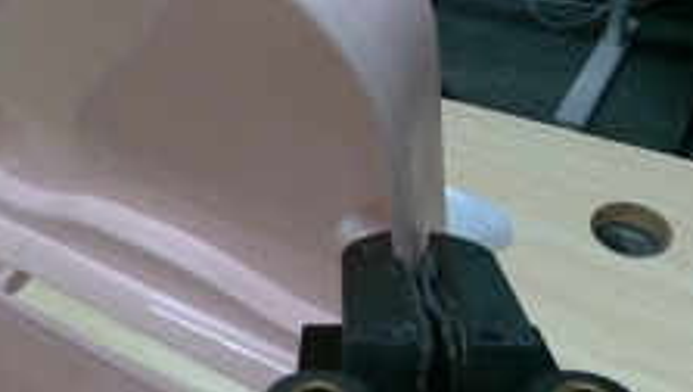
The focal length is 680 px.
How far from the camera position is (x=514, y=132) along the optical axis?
0.502 metres

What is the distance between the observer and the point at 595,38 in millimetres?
1750

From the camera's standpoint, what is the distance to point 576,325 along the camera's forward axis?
372 millimetres

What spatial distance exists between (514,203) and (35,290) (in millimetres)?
308

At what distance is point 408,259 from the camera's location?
0.340 ft

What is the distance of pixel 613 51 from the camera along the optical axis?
5.389 feet

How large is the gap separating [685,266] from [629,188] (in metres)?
0.070

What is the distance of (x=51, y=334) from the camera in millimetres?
239

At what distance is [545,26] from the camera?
1.809 meters

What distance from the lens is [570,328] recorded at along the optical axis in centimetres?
37.0

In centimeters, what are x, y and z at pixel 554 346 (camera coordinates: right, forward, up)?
(11.3, 36.1, -8.2)

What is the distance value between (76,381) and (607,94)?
152.4 cm

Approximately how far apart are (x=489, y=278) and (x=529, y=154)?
0.409 m

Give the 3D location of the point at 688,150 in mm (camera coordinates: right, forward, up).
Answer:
(664, 1310, 87)

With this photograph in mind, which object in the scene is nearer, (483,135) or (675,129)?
(483,135)

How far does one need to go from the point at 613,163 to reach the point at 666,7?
1.585 m

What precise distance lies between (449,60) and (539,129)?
4.119ft

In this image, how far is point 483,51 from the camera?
5.704 feet

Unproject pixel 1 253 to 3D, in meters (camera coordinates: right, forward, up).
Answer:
(-0.122, 0.239, -0.021)
